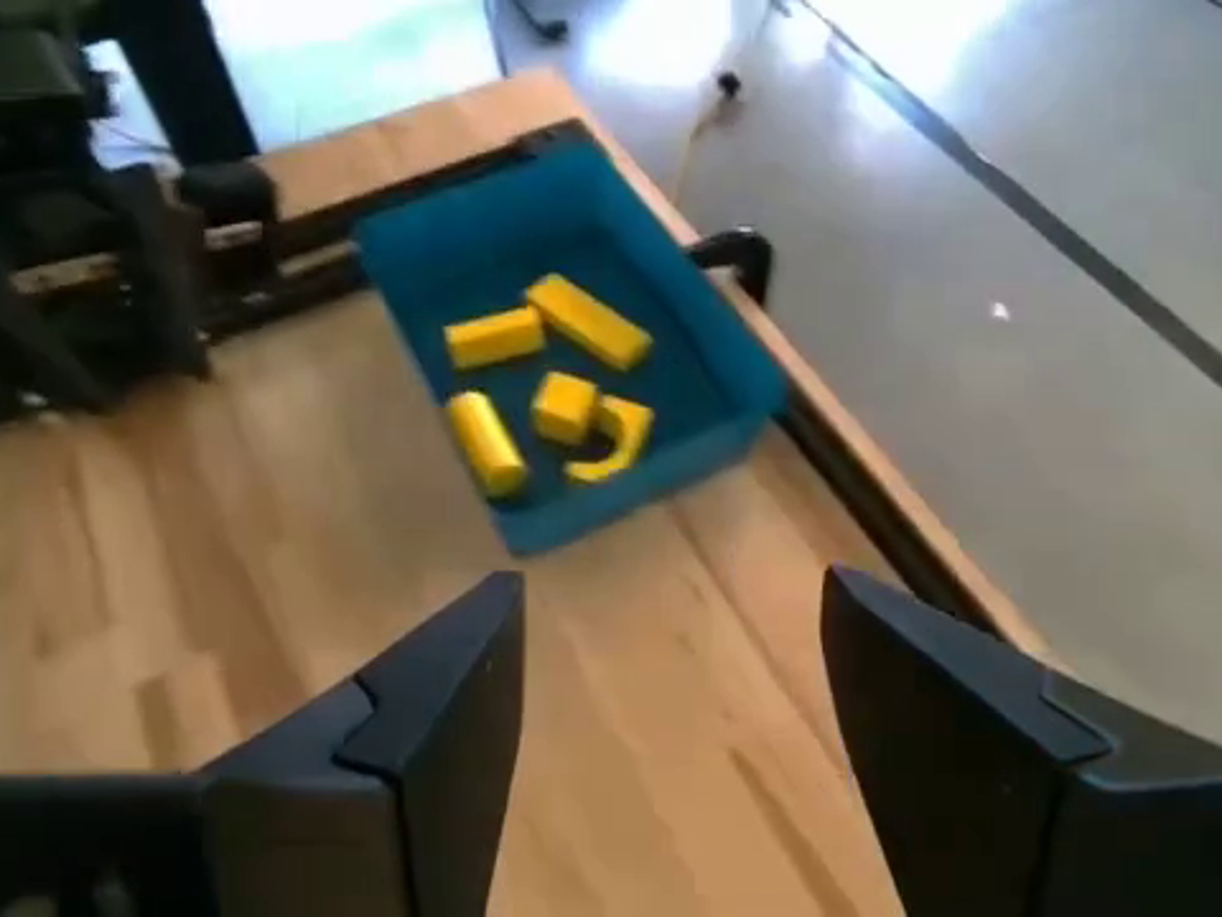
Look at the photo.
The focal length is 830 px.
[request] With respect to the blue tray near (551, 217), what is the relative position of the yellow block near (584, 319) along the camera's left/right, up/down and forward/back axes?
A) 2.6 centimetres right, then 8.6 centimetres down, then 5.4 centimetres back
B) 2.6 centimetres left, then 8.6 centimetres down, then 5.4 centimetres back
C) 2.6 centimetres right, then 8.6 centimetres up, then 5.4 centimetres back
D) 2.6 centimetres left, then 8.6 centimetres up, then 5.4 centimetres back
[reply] A) 2.6 centimetres right, then 8.6 centimetres down, then 5.4 centimetres back
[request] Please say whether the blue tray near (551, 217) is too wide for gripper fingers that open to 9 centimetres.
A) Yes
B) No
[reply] A) Yes
